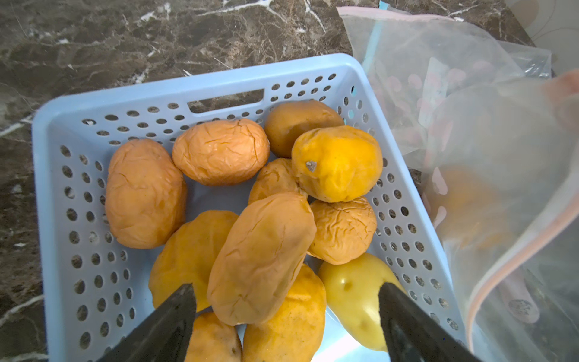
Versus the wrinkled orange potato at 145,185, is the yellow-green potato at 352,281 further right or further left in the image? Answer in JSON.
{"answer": "right"}
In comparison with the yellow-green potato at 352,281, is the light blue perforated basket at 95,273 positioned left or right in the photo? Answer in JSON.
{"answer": "left"}
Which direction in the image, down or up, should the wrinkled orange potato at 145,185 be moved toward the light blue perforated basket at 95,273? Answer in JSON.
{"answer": "down"}
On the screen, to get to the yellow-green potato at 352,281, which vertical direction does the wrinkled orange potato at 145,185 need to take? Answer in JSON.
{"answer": "down"}
